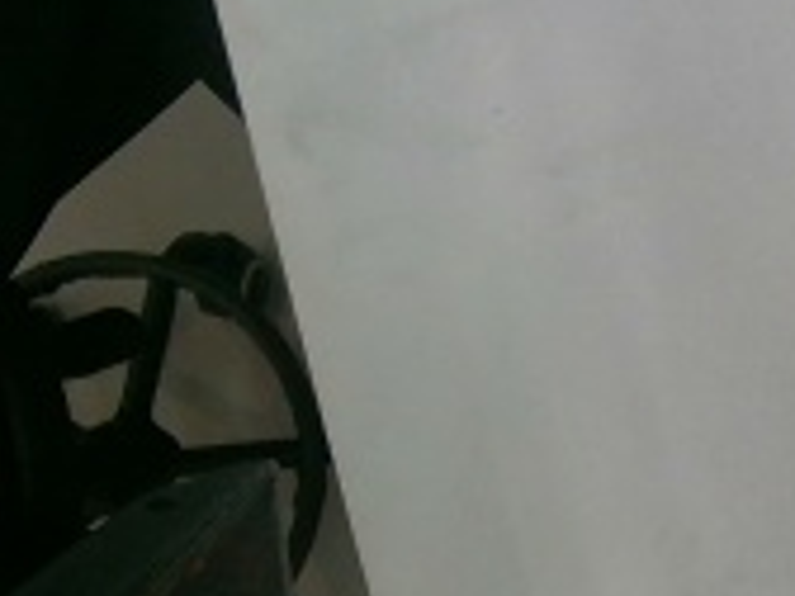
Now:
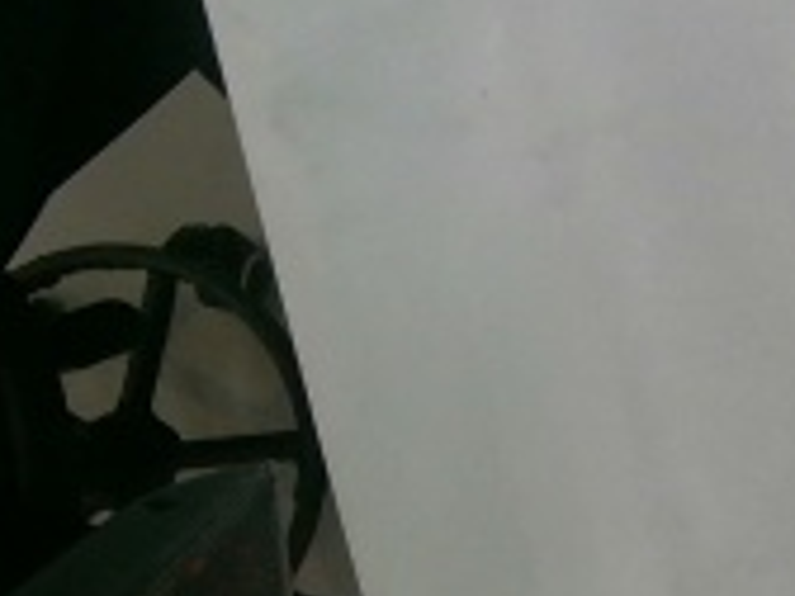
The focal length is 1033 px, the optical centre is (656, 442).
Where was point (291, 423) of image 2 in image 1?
[290, 430]
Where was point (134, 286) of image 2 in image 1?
[135, 294]
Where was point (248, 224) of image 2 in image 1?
[252, 234]
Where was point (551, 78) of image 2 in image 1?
[562, 94]
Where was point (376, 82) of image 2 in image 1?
[388, 98]
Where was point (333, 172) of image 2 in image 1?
[346, 186]
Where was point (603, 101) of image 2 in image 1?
[613, 117]
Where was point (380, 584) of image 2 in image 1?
[390, 594]
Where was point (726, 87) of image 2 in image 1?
[735, 104]
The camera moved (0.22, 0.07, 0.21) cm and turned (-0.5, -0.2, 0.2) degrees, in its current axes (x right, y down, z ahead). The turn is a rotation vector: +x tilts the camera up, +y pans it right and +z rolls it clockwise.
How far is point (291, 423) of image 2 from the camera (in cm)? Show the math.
Same point in image 1: (290, 430)
Lens distortion: small
Corrected for the turn = (290, 430) rotated by (0.5, 0.2, -0.2) degrees = (294, 422)
Disparity in x = 294 − 291 = 3 px, too small to triangulate
Estimated depth ≈ 80.2 cm
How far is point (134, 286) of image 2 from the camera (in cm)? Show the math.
Same point in image 1: (135, 294)
Lens distortion: small
Corrected for the turn = (135, 294) rotated by (0.5, 0.2, -0.2) degrees = (138, 287)
Disparity in x = 138 − 134 = 4 px, too small to triangulate
Estimated depth ≈ 79.0 cm
